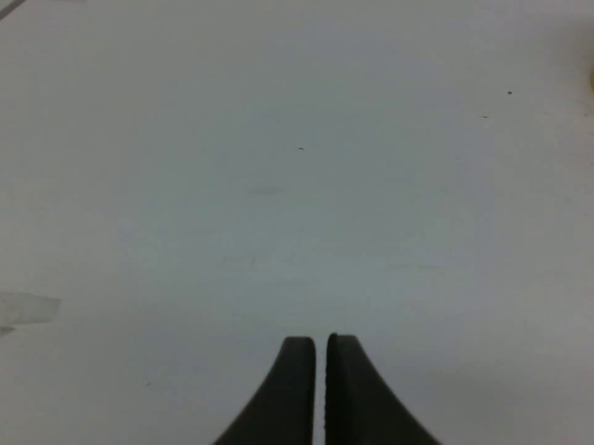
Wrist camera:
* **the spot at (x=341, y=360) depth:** 10.1 centimetres.
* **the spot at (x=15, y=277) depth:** 26.0 centimetres.
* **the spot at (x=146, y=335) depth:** 24.4 centimetres.
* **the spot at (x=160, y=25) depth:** 46.6 centimetres.
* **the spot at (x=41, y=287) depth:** 25.8 centimetres.
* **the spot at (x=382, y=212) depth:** 31.9 centimetres.
